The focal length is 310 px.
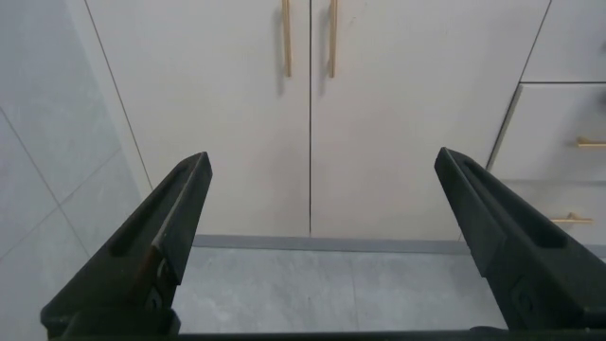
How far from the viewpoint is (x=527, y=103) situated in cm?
61.7

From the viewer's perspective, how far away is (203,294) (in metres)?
0.870

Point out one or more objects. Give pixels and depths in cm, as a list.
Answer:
- double doors (308, 113): 64.8 cm

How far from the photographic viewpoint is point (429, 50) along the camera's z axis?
1.849ft

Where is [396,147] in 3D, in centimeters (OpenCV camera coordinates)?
(20.7, -5.9, 68.5)

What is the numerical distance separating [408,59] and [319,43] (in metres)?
0.169

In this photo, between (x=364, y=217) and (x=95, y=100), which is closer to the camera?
(x=95, y=100)

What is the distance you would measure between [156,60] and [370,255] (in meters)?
0.766

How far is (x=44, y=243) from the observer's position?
51.5 cm

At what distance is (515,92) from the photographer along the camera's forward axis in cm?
60.7

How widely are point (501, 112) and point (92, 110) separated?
82.9 centimetres

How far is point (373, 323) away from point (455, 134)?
1.685 ft

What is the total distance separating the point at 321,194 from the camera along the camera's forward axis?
0.777 metres

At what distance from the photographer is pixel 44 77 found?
0.505 meters

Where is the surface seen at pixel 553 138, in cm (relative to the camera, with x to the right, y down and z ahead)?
(54.5, -7.6, 66.5)

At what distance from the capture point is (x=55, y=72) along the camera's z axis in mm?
527

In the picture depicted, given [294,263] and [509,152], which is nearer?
[509,152]

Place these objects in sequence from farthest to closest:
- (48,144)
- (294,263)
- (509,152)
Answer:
(294,263), (509,152), (48,144)
